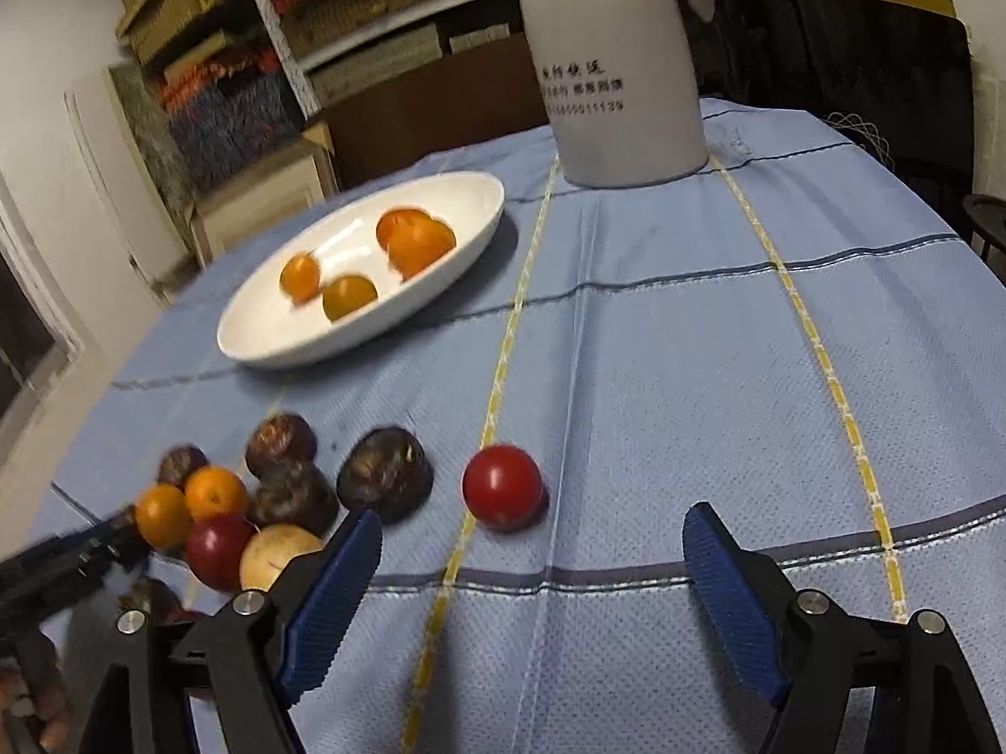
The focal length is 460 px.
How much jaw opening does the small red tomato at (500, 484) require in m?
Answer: approximately 0.028 metres
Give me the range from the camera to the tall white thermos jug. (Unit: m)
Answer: approximately 0.258 metres
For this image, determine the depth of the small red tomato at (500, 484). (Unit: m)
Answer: approximately 0.151 metres
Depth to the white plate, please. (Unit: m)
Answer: approximately 0.329 metres
